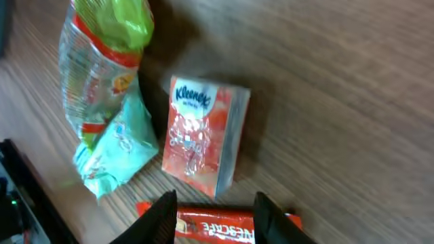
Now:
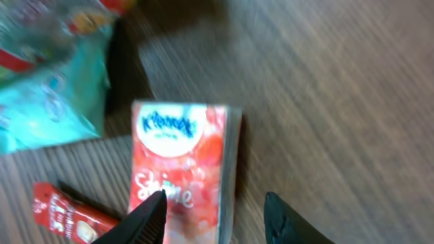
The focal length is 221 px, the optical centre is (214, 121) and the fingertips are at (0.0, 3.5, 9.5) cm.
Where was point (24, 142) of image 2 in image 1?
[118, 178]
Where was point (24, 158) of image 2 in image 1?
[123, 192]
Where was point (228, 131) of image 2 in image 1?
[233, 107]
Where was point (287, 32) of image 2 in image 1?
[248, 18]
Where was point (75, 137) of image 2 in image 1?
[144, 158]
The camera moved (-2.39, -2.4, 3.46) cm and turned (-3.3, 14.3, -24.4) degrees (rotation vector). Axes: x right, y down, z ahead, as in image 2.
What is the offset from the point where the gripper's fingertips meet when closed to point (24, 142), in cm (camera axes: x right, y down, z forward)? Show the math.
Same point in image 1: (118, 178)
Lens distortion: small
Corrected for the turn = (118, 178) rotated by (3.3, -14.3, 24.4) degrees = (30, 109)
Parallax in y = 109 − 142 = -33 px
Pixels from centre = 109 − 121 = -12 px
Depth = (focal length × move down − pixels from centre × move ahead) / parallax = (221 × (-2.4) − (-12) × 3.46) / (-33) = (-530.4 − (-41.52)) / (-33) = -488.88 / (-33) = 14.8 cm
Right of the camera ≈ -13.0 cm
Down from the camera ≈ 1.4 cm
From the fingertips = (right, down, depth) − fingertips = (-13.0, 1.4, 14.8) − (0.0, 3.5, 9.5) = (-13.0, -2.1, 5.3) cm
Would closing now pinch that exact spot? no
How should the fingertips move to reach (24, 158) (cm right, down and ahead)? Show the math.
Same point in image 1: (123, 192)
Lens distortion: small
Corrected for the turn = (123, 192) rotated by (3.3, -14.3, 24.4) degrees = (29, 126)
Parallax in y = 126 − 158 = -32 px
Pixels from centre = 126 − 121 = 5 px
Depth = (focal length × move down − pixels from centre × move ahead) / parallax = (221 × (-2.4) − 5 × 3.46) / (-32) = (-530.4 − 17.3) / (-32) = -547.7 / (-32) = 17.1 cm
Right of the camera ≈ -14.9 cm
Down from the camera ≈ 2.9 cm
From the fingertips = (right, down, depth) − fingertips = (-14.9, 2.9, 17.1) − (0.0, 3.5, 9.5) = (-14.9, -0.6, 7.6) cm
Would closing now pinch that exact spot? no
